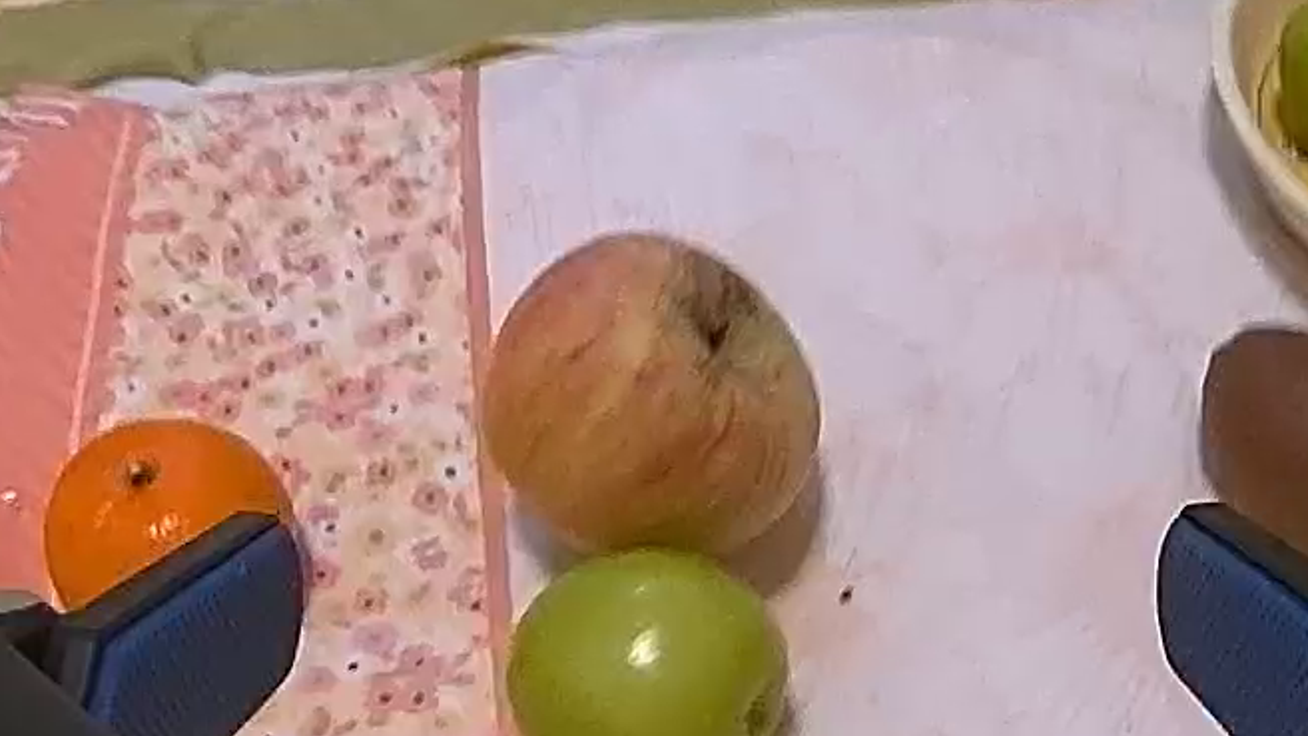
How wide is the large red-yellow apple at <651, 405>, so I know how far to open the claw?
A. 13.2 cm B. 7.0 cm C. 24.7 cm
B
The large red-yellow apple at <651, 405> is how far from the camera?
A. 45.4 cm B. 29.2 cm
B
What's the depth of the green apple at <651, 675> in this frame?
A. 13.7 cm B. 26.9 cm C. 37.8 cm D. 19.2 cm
B
